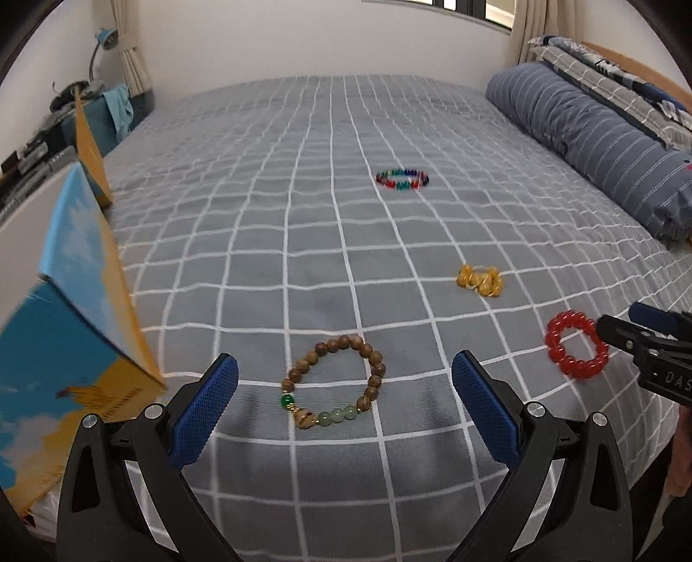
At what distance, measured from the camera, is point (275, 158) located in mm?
363

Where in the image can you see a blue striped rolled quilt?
[597, 143]

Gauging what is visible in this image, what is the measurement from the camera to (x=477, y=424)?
0.264 feet

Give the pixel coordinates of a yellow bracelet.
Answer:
(480, 280)

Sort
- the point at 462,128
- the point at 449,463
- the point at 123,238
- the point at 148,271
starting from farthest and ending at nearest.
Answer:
the point at 462,128 → the point at 123,238 → the point at 148,271 → the point at 449,463

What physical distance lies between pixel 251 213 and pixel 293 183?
2.88 inches

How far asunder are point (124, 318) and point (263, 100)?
2.785ft

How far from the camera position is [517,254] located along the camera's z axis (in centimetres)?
21.7

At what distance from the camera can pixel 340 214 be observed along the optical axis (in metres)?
0.25

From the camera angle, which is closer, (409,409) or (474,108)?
(409,409)

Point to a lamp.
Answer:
[104,43]

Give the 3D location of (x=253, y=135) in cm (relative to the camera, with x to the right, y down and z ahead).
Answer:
(-19.3, -31.7, 48.2)

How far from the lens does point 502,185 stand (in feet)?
1.05

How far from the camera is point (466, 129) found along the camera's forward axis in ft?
1.81

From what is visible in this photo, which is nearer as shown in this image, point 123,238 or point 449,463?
point 449,463

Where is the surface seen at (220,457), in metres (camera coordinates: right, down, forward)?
(-0.069, 0.097, 0.113)

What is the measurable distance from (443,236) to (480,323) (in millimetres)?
93

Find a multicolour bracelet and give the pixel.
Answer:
(402, 178)

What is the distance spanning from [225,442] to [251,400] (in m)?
0.03

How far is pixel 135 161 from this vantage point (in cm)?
46.5

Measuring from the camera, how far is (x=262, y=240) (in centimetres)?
22.3
